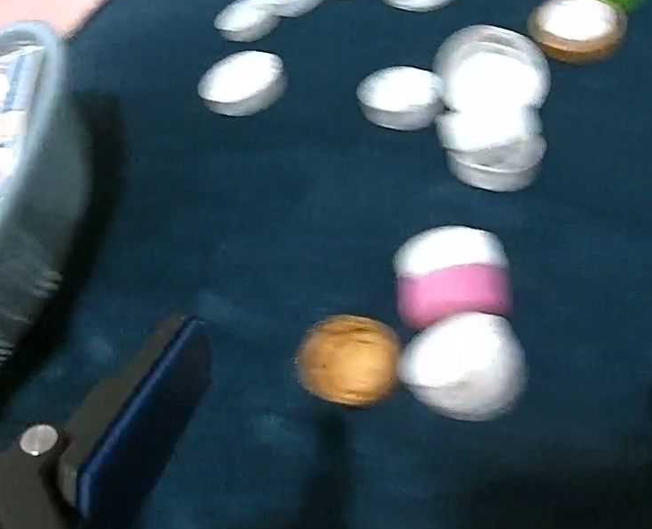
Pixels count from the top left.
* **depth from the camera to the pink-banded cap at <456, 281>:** 16.4 centimeters
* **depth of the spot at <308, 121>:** 25.9 centimeters
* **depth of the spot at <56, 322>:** 26.6 centimeters
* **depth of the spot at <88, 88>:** 37.3 centimeters
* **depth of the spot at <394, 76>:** 23.5 centimeters
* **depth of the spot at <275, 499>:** 17.9 centimeters
